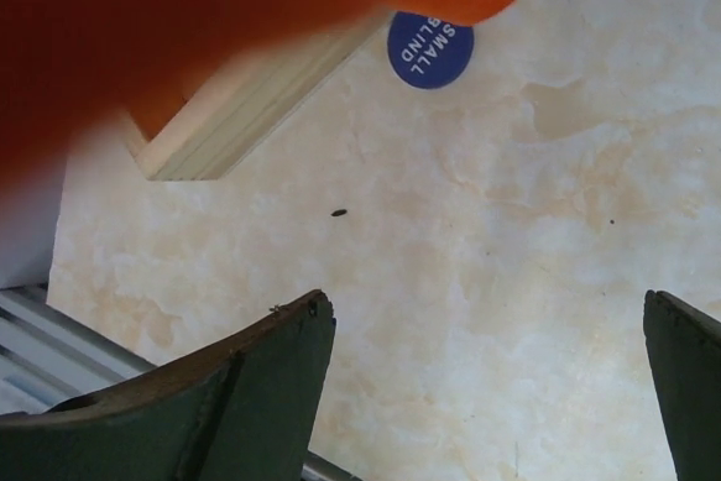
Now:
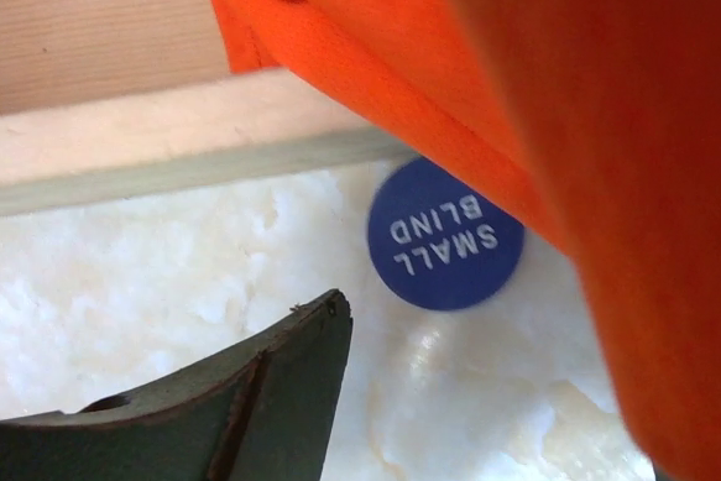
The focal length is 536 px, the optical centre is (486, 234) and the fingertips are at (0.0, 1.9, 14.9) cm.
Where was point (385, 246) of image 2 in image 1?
[403, 67]
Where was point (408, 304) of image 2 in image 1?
[429, 91]
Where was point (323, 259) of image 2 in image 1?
[380, 95]
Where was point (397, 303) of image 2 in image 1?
[424, 93]
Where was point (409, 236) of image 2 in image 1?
[412, 54]
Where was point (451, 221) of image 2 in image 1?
[428, 34]
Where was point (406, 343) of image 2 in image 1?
[439, 112]
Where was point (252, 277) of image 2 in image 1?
[352, 125]
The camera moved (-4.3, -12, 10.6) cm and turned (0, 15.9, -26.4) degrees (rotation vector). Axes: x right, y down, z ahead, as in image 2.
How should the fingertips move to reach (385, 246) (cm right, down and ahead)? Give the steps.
In image 1: (403, 67)
Lens distortion: small
Corrected for the turn = (403, 67) rotated by (0, -15.9, 26.4) degrees = (338, 1)
Parallax in y = 1 - 246 = -245 px
Pixels from centre = 1 - 234 = -233 px
Depth = (focal length × move down - pixels from centre × move ahead) / parallax = (536 × (-12) - (-233) × 10.6) / (-245) = (-6432 - (-2469.8)) / (-245) = -3962.2 / (-245) = 16.2 cm
Right of the camera = (x - centre x) × depth / focal length = (385 - 486) × 16.2 / 536 = -3.1 cm
Down from the camera = (y - centre y) × depth / focal length = (246 - 234) × 16.2 / 536 = 0.4 cm
From the fingertips = (right, down, depth) - fingertips = (-3.1, 0.4, 16.2) - (0.0, 1.9, 14.9) = (-3.1, -1.5, 1.3) cm
Between the fingers? no
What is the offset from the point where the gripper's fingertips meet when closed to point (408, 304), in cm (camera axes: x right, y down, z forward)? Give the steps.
In image 1: (429, 91)
Lens distortion: small
Corrected for the turn = (429, 91) rotated by (0, -15.9, 26.4) degrees = (352, 38)
Parallax in y = 38 - 304 = -266 px
Pixels from centre = 38 - 234 = -196 px
Depth = (focal length × move down - pixels from centre × move ahead) / parallax = (536 × (-12) - (-196) × 10.6) / (-266) = (-6432 - (-2077.6)) / (-266) = -4354.4 / (-266) = 16.4 cm
Right of the camera = (x - centre x) × depth / focal length = (408 - 486) × 16.4 / 536 = -2.4 cm
Down from the camera = (y - centre y) × depth / focal length = (304 - 234) × 16.4 / 536 = 2.1 cm
From the fingertips = (right, down, depth) - fingertips = (-2.4, 2.1, 16.4) - (0.0, 1.9, 14.9) = (-2.4, 0.2, 1.5) cm
Between the fingers? maybe
